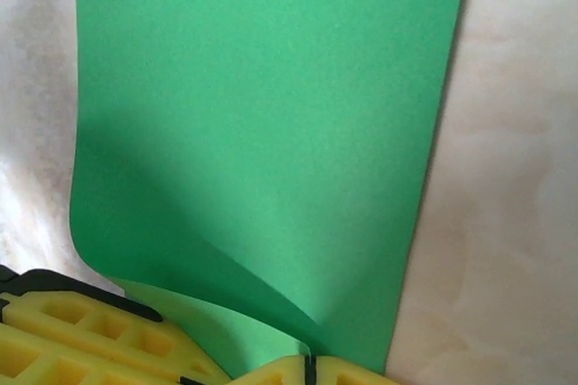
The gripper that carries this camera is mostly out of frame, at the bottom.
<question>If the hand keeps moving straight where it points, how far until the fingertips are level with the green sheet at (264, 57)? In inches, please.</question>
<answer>0.7</answer>
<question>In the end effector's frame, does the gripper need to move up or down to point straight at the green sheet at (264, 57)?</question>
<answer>up</answer>
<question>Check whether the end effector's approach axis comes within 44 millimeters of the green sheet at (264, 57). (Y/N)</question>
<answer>N</answer>
